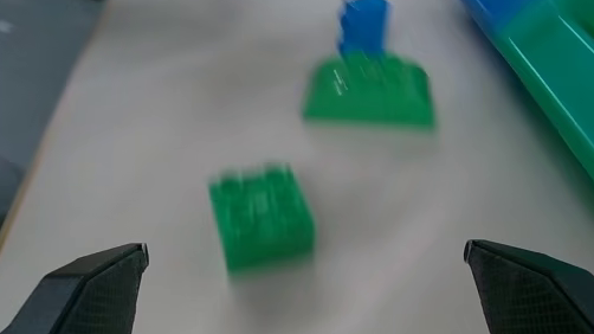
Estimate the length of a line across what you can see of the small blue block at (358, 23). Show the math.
Real span ≈ 2.3 cm
Opposite edges: (341, 22), (385, 25)
Span in the image = sqrt((385 - 341)^2 + (25 - 22)^2) = 44 px
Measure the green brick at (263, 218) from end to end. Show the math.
Real span ≈ 3.5 cm
Opposite edges: (252, 170), (273, 260)
Span in the image = sqrt((273 - 252)^2 + (260 - 170)^2) = 92 px
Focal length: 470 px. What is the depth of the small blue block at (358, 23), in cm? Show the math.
Distance = focal length * real span / span in the image = 470 * 2.3 / 44 = 24.6 cm
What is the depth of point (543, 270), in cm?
7.7
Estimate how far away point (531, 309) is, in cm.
7.8
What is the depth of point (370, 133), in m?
0.219
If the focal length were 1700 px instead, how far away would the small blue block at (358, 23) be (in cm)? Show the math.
Distance = focal length * real span / span in the image = 1700 * 2.3 / 44 = 88.9 cm
